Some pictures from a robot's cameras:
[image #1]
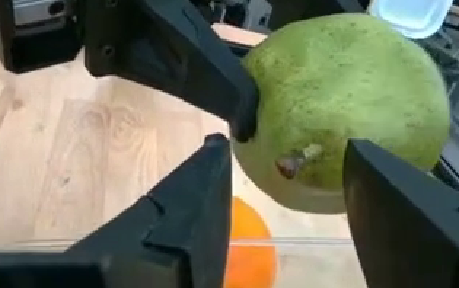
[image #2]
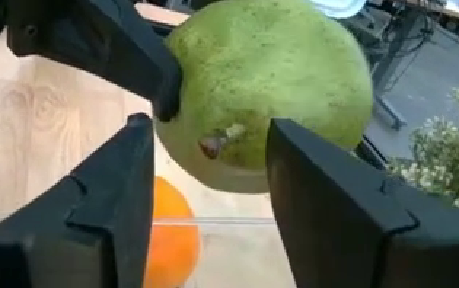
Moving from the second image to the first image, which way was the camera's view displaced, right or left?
left
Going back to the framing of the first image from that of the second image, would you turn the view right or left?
left
